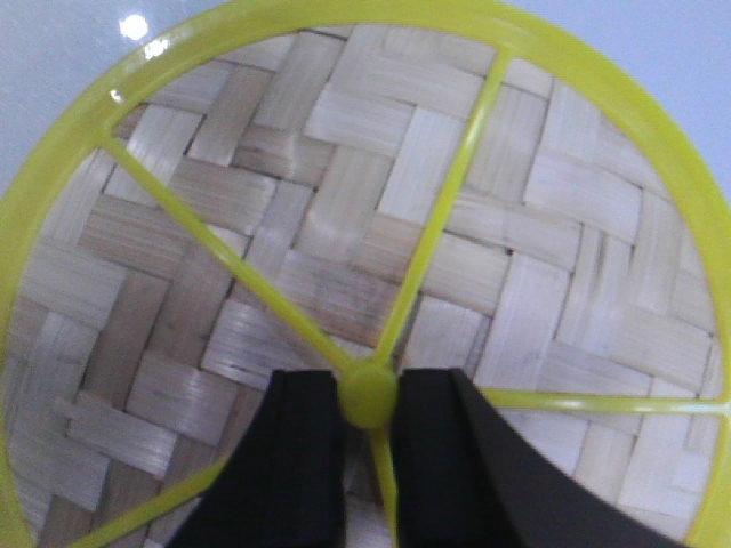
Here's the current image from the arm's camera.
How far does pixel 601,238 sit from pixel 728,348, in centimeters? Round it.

5

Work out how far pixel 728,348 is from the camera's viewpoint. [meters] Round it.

0.16

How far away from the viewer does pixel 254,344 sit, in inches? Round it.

5

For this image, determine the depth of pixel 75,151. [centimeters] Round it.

15

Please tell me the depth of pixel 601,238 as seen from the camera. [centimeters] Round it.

15

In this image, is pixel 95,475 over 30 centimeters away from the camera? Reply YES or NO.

NO

